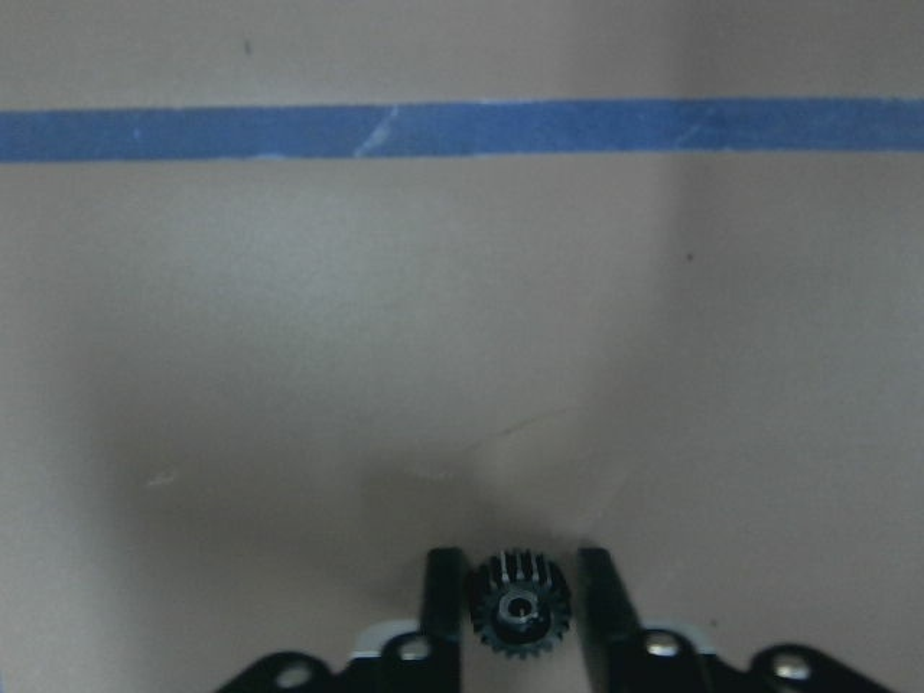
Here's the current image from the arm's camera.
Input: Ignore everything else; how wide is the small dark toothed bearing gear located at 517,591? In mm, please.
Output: 22 millimeters.
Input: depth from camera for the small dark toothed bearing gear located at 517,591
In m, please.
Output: 0.146 meters.
